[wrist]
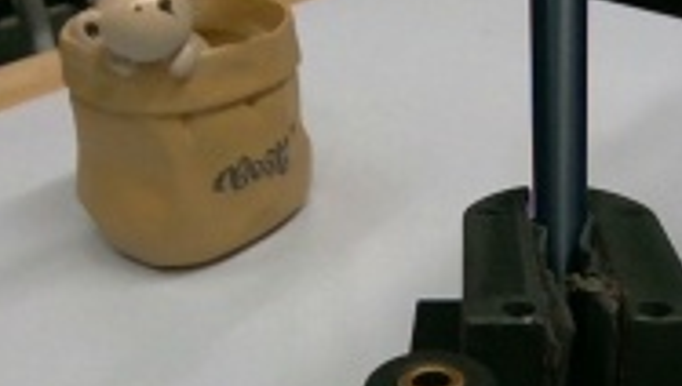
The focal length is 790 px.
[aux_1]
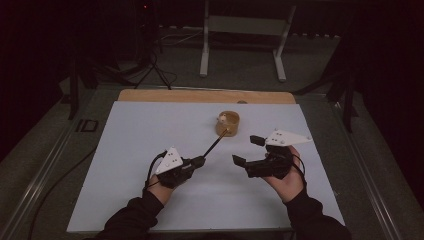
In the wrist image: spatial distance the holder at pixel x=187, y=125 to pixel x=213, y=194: 2.7 centimetres
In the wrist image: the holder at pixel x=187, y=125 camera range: 26.9 centimetres
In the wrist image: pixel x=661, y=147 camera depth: 35.7 centimetres
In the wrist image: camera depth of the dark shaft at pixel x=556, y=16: 8.5 centimetres
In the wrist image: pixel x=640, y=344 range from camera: 7.2 centimetres
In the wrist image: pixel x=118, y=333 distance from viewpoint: 27.0 centimetres
